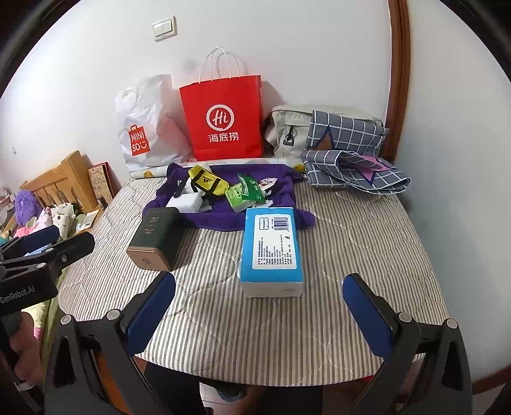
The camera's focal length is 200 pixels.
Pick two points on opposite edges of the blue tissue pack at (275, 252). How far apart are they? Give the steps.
True size ≈ 8.7 cm
Opposite edges: (242, 252), (299, 252)
Size in pixels = 299 - 242 = 57 px
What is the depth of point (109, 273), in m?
0.333
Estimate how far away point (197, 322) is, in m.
0.273
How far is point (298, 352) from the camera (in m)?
0.235
